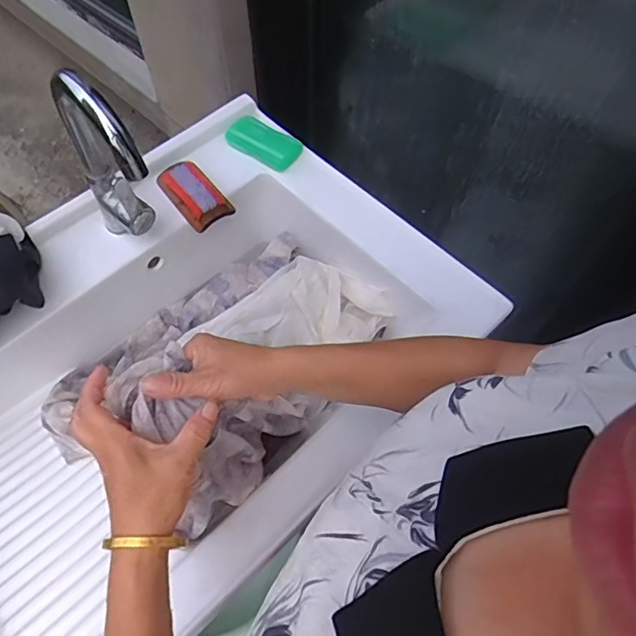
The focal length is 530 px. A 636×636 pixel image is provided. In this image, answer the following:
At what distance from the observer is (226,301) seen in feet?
2.43

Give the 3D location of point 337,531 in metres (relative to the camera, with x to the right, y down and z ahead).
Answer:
(0.011, 0.121, 0.305)

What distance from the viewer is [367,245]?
0.68 m

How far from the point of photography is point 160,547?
36.5 centimetres

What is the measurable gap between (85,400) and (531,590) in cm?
32.6

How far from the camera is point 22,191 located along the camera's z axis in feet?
5.44

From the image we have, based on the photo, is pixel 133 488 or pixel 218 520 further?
pixel 218 520

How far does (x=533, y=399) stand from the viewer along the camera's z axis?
11.17 inches

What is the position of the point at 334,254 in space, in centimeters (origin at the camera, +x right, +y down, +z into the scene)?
(2.2, -8.8, 72.6)

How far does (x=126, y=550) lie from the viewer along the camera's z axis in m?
0.36

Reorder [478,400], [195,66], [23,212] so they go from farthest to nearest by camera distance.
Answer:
[23,212] > [195,66] > [478,400]

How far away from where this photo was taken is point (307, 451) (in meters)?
0.58

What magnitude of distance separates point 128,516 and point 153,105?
112.3 centimetres

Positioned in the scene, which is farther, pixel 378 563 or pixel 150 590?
pixel 150 590

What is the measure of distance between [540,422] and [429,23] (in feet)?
3.23

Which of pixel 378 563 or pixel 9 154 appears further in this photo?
pixel 9 154

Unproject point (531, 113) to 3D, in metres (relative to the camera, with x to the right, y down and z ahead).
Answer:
(0.257, -0.247, 0.634)

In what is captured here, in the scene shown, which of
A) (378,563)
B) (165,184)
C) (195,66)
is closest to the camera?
(378,563)

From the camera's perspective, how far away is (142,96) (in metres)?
1.25

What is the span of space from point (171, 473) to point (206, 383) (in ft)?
0.26

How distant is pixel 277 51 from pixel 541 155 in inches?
17.93

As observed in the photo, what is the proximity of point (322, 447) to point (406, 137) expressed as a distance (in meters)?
0.48

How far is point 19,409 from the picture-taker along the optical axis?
26.52 inches
